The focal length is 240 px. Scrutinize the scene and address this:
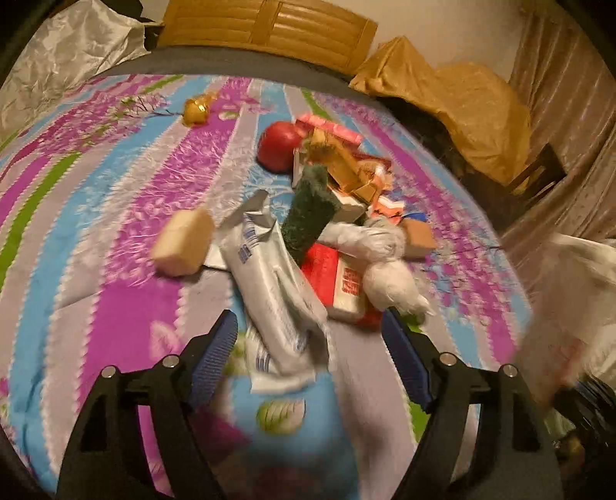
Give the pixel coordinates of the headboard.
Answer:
(268,27)

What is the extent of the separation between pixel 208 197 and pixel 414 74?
149.3 cm

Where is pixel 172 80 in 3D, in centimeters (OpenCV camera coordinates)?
(-41.2, -52.1, 47.1)

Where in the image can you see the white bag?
[570,307]

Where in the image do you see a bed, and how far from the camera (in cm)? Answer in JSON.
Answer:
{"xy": [114, 184], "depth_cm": 19.4}

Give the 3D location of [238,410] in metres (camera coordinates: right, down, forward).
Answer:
(-0.046, 0.100, 0.123)

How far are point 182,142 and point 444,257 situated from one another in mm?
422

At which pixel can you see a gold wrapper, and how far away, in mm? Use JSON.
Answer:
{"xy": [196, 110], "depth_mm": 319}

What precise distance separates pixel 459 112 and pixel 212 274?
1695 millimetres

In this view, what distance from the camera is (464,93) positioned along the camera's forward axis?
3.577 feet

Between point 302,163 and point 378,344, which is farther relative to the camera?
point 302,163

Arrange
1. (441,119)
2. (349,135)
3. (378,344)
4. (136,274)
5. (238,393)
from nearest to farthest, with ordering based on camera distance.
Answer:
(238,393) < (136,274) < (378,344) < (349,135) < (441,119)

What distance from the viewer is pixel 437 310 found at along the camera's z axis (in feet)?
0.779

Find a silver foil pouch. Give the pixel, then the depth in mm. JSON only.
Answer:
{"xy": [268, 277], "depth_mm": 144}

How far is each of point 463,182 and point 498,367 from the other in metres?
1.525

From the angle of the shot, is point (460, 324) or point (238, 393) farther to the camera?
point (460, 324)

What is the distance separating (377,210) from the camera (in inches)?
11.96

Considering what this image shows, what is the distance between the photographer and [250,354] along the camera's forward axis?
0.146 meters

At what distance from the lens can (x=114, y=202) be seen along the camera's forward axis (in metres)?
0.179

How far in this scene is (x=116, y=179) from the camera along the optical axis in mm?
199

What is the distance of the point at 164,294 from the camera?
0.511ft

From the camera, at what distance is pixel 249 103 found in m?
0.466
